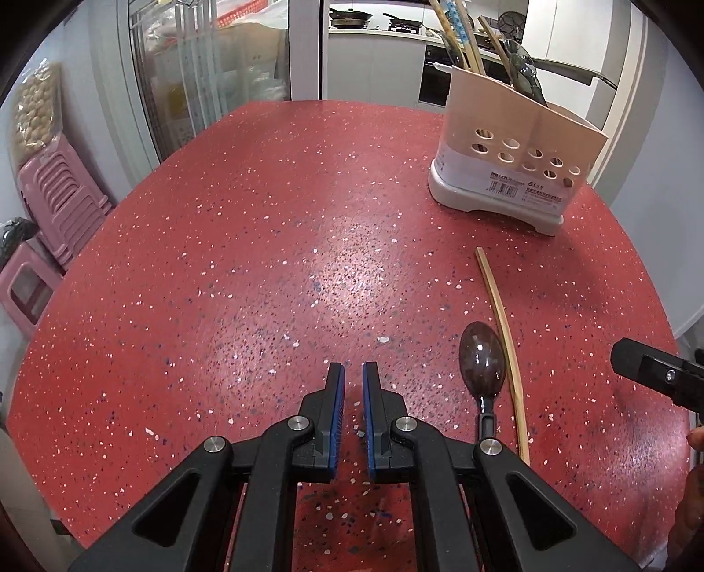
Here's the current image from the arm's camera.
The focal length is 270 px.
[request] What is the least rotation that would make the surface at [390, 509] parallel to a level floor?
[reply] About 0 deg.
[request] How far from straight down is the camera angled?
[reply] About 38 deg.
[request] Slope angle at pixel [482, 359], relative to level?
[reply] About 1 deg.
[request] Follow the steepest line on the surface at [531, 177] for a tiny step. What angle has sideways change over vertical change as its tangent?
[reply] About 2 deg.
